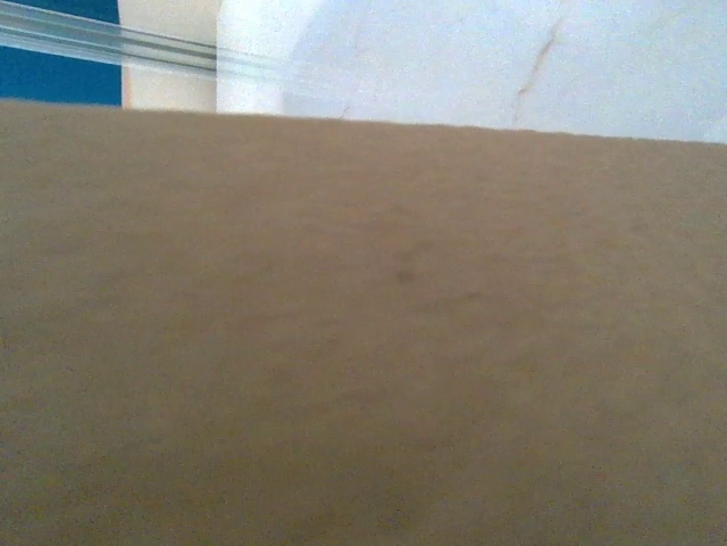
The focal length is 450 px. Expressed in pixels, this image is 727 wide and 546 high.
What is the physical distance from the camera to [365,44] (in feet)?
0.654

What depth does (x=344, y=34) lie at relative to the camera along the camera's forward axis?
0.724ft

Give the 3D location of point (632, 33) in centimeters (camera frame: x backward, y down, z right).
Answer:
(-8.9, -4.8, 5.5)

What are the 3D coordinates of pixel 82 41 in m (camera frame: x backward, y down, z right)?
(-0.636, -0.333, -0.402)

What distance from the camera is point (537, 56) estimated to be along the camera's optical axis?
0.111 m

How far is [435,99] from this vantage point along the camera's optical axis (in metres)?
0.151

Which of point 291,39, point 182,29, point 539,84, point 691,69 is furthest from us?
point 182,29

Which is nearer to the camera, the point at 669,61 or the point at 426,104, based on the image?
the point at 669,61

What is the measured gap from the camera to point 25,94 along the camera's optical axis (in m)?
0.617

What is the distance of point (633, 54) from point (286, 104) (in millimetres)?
261

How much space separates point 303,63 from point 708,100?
9.68 inches

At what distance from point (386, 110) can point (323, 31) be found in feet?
0.333

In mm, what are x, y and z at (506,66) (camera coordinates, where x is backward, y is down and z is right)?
(-121, -56, 39)

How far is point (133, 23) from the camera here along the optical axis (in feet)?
2.089

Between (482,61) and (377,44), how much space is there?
7.5 cm

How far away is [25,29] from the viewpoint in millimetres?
606

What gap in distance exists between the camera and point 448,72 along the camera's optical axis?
0.474 feet

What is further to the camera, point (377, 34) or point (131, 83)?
point (131, 83)

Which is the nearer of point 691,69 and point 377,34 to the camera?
point 691,69

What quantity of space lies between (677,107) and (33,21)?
793 mm

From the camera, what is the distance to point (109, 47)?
652 mm

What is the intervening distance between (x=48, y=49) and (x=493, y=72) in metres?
0.742

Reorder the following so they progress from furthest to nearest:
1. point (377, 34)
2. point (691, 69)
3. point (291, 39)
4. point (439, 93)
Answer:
point (291, 39), point (377, 34), point (439, 93), point (691, 69)
